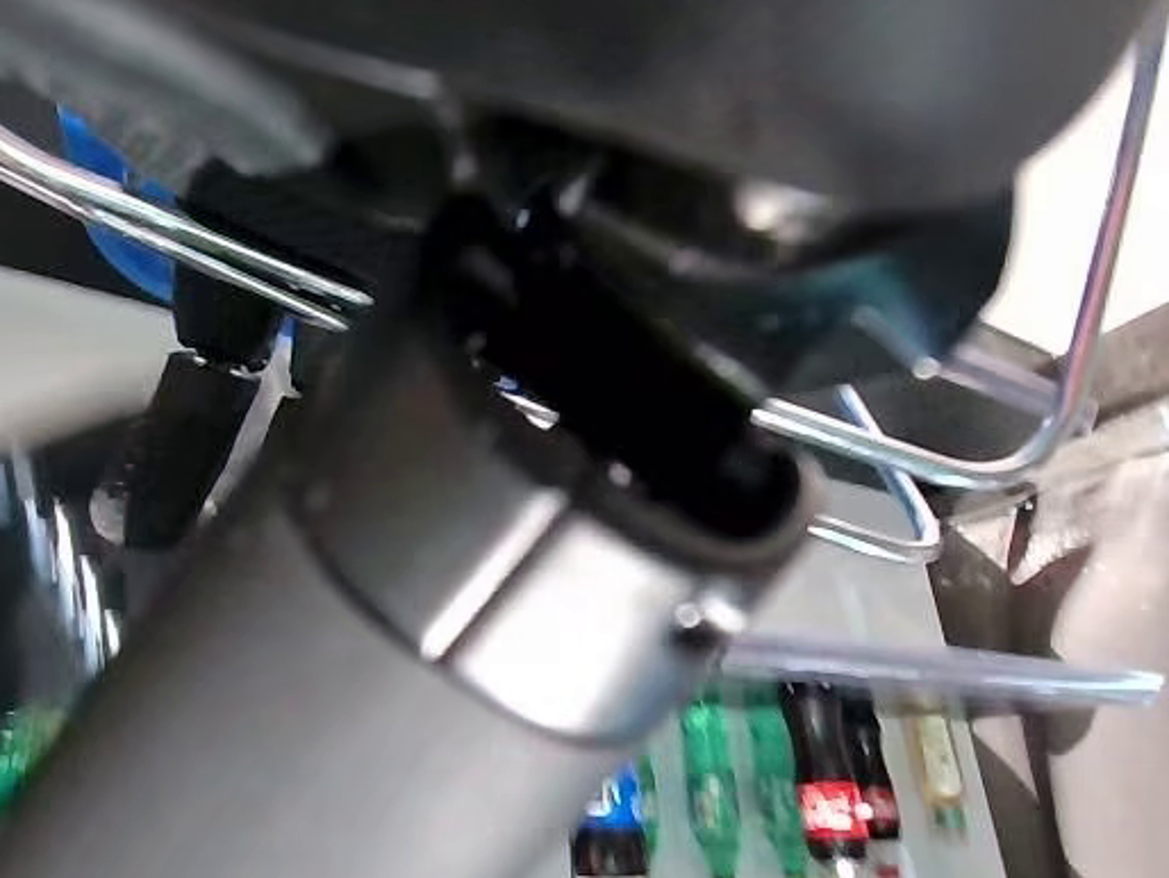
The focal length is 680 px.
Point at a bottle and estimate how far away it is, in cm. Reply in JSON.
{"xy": [833, 819], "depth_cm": 64.2}
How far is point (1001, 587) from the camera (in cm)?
121.1
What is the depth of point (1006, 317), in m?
1.02
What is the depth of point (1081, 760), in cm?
113.5
